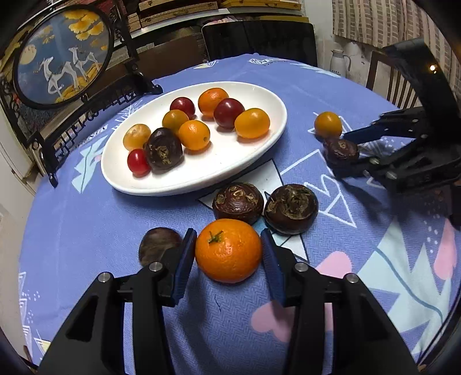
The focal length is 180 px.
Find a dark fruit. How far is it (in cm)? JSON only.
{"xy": [239, 201], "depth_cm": 13.6}
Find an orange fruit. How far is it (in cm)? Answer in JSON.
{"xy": [228, 245], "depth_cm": 9.9}
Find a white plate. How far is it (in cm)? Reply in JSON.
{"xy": [226, 156], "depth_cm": 19.2}
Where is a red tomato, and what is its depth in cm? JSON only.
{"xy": [137, 160], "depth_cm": 17.7}
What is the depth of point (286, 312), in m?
0.095
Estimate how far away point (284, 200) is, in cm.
12.5
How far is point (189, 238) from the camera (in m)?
0.106
